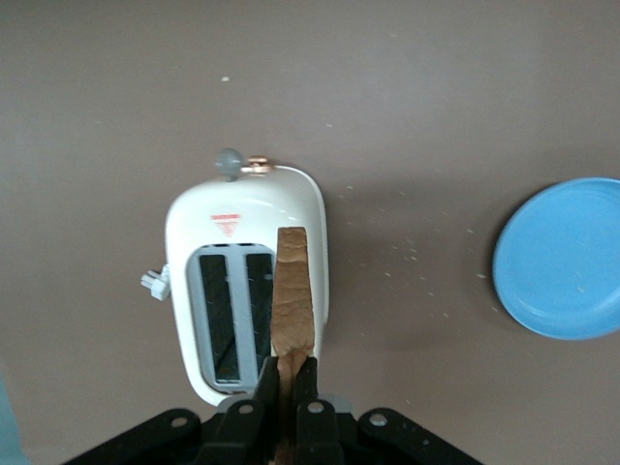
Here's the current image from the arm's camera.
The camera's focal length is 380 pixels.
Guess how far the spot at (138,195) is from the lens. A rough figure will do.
48 centimetres.

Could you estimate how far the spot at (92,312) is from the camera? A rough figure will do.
53 centimetres.

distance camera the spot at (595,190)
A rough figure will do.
42 centimetres.

